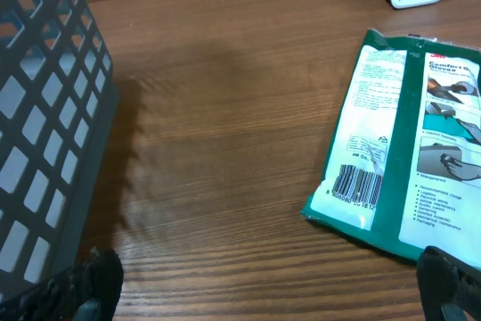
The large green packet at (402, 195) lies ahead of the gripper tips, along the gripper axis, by 121 mm.
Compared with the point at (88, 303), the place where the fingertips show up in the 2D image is higher.
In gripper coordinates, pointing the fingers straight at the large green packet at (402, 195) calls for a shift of 103 mm right and 52 mm down.
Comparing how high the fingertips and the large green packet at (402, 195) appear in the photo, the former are lower.
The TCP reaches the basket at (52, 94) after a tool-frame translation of 161 mm left, 24 mm up and 139 mm forward.
